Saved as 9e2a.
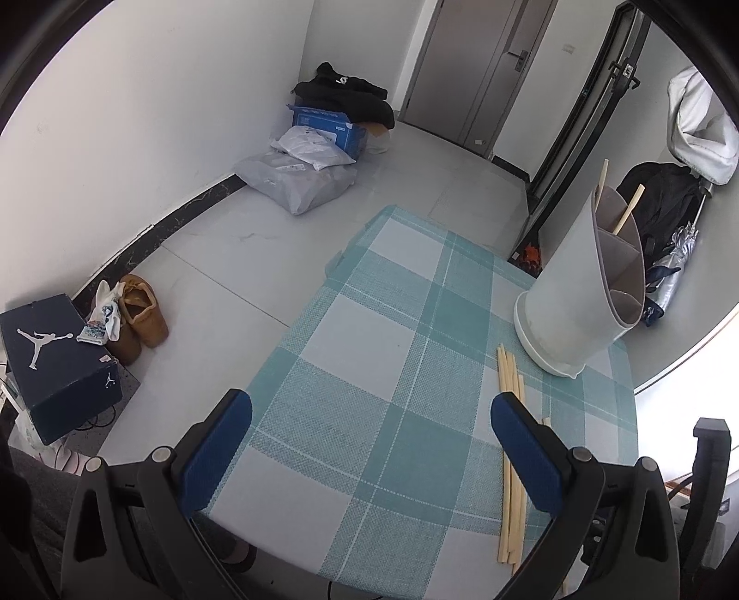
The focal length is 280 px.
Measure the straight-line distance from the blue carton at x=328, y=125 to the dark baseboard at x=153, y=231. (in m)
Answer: 0.830 m.
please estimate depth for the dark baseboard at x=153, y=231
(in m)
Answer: 0.694 m.
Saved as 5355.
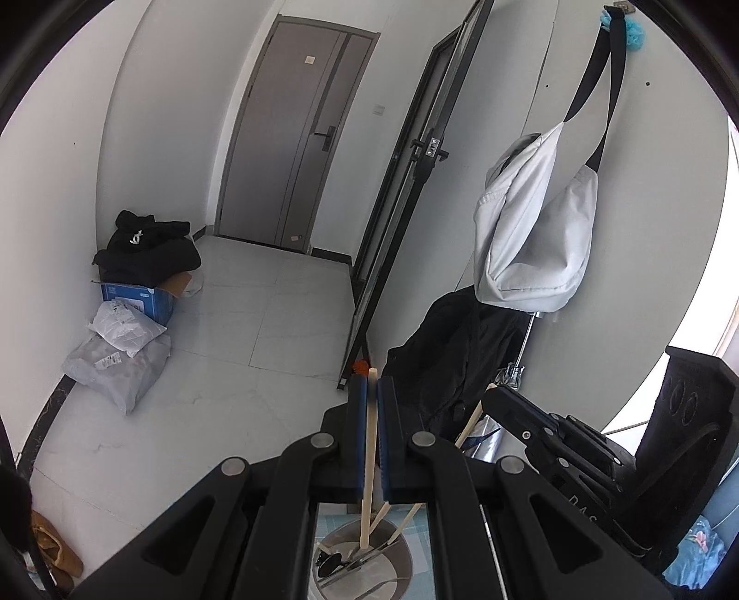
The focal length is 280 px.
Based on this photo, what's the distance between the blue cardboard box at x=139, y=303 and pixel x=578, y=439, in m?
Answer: 1.332 m.
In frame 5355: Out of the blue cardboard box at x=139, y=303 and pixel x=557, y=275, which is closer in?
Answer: Pixel x=557, y=275.
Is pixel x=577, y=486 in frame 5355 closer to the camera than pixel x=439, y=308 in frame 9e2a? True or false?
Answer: True.
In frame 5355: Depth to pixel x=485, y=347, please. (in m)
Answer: 0.430 m.
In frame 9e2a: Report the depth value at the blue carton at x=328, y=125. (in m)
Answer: 1.027 m.
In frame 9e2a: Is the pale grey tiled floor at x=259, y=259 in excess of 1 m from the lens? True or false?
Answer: False.
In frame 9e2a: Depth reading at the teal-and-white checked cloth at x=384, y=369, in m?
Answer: 0.216 m.
